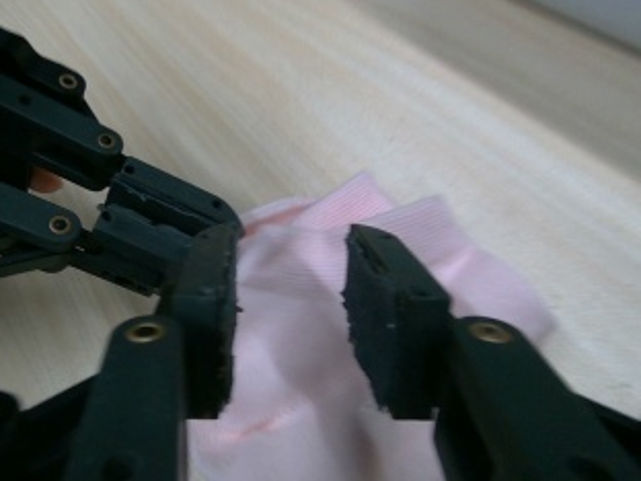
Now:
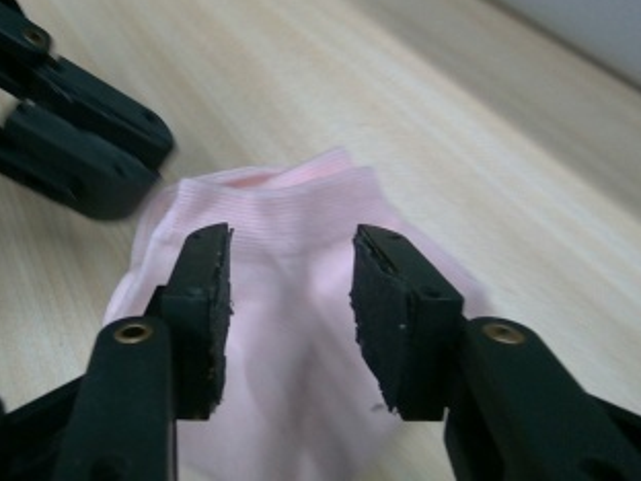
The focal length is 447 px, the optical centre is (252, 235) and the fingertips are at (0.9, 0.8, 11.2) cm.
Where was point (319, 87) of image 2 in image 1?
[344, 105]
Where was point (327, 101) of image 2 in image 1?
[353, 119]
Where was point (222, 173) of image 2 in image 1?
[261, 209]
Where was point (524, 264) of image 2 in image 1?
[570, 268]
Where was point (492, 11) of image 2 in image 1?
[513, 7]
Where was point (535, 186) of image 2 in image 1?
[574, 186]
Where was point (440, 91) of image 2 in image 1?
[467, 97]
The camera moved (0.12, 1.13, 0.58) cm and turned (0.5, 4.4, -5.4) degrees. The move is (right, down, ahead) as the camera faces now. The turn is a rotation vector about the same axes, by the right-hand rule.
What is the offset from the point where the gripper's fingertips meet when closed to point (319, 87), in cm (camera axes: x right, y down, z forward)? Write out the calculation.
Match in image 1: (344, 105)
Lens distortion: small
Corrected for the turn = (344, 105) rotated by (-0.5, -4.4, 5.4) degrees = (320, 118)
Shift in y = 118 - 87 = 31 px
Pixels from centre = 118 - 235 = -117 px
Depth = (focal length * move down - pixels from centre * move ahead) / shift = (447 * 1.13 - (-117) * 0.58) / 31 = (505.11 - (-67.86)) / 31 = 572.97 / 31 = 18.5 cm
Right of the camera = (x - centre x) * depth / focal length = (319 - 252) * 18.5 / 447 = 2.8 cm
Down from the camera = (y - centre y) * depth / focal length = (87 - 235) * 18.5 / 447 = -6.1 cm
Offset = (right, down, depth) - fingertips = (2.8, -6.1, 18.5) - (0.9, 0.8, 11.2) = (1.9, -6.9, 7.3) cm
Would closing now pinch that exact spot? no
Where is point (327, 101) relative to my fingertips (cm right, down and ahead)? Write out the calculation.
Match in image 1: (353, 119)
Lens distortion: small
Corrected for the turn = (353, 119) rotated by (-0.5, -4.4, 5.4) degrees = (327, 133)
Shift in y = 133 - 101 = 32 px
Pixels from centre = 133 - 235 = -102 px
Depth = (focal length * move down - pixels from centre * move ahead) / shift = (447 * 1.13 - (-102) * 0.58) / 32 = (505.11 - (-59.16)) / 32 = 564.27 / 32 = 17.6 cm
Right of the camera = (x - centre x) * depth / focal length = (327 - 252) * 17.6 / 447 = 3.0 cm
Down from the camera = (y - centre y) * depth / focal length = (101 - 235) * 17.6 / 447 = -5.3 cm
Offset = (right, down, depth) - fingertips = (3.0, -5.3, 17.6) - (0.9, 0.8, 11.2) = (2.1, -6.1, 6.4) cm
Would closing now pinch that exact spot? no
